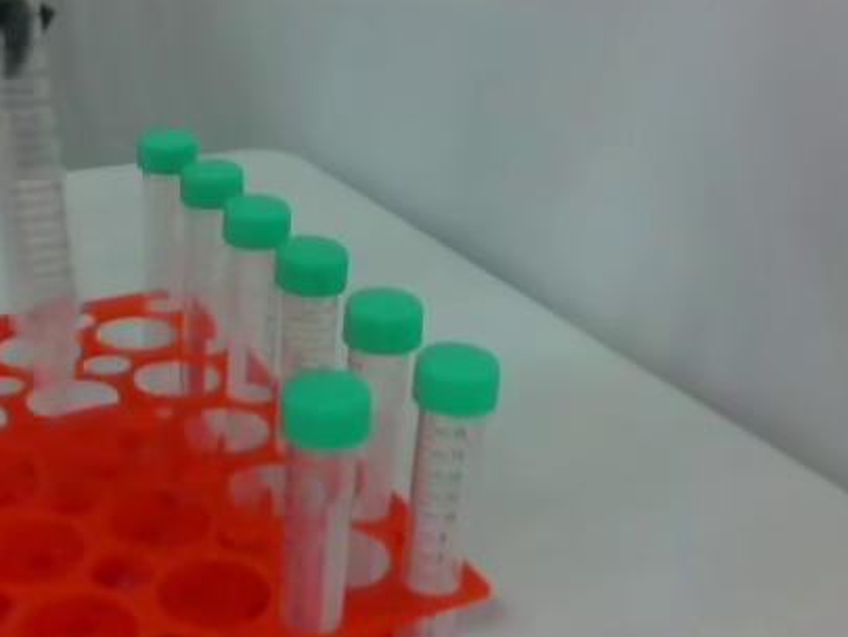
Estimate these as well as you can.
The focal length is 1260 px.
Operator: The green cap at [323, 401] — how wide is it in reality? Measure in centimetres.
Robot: 2.1 cm
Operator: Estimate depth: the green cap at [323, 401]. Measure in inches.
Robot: 11.9 in
